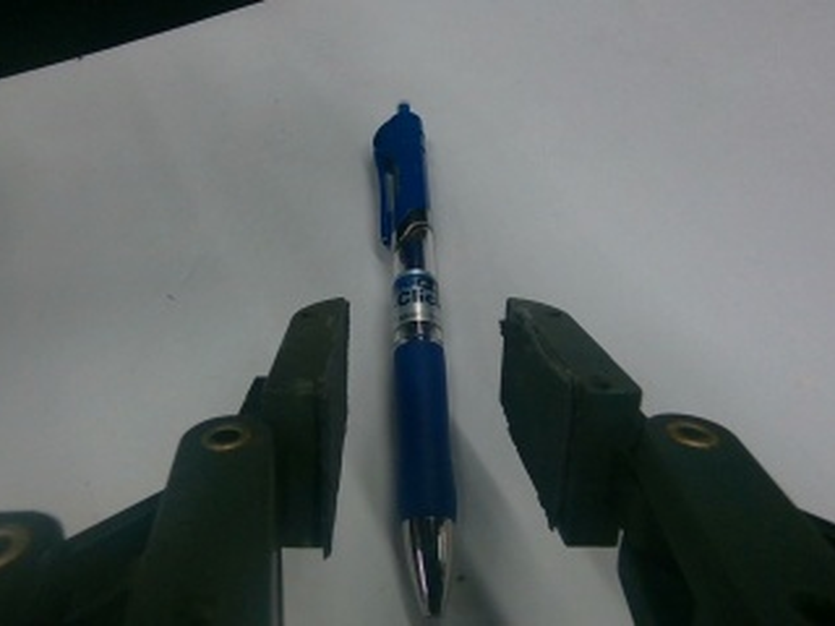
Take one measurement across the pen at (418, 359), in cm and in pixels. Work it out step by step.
Actual span: about 1.0 cm
Endpoints: (396, 361), (443, 358)
Span in pixels = sqrt((443 - 396)^2 + (361 - 358)^2) = 47 px
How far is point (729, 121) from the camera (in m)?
0.18
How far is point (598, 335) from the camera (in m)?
0.14
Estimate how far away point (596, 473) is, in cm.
6.8
